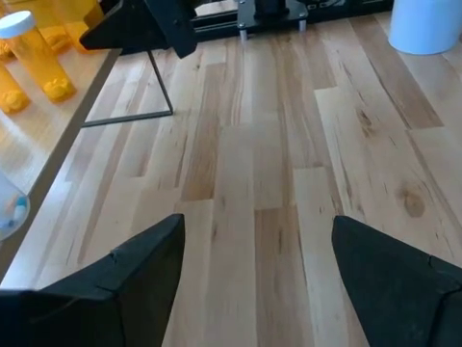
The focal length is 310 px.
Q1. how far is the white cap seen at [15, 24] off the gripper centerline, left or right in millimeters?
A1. Left: 159 mm.

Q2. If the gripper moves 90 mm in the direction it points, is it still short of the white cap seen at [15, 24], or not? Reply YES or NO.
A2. YES.

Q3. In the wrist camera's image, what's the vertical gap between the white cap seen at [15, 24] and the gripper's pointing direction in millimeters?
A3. Up: 80 mm.

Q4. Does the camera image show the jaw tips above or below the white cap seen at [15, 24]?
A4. Below.

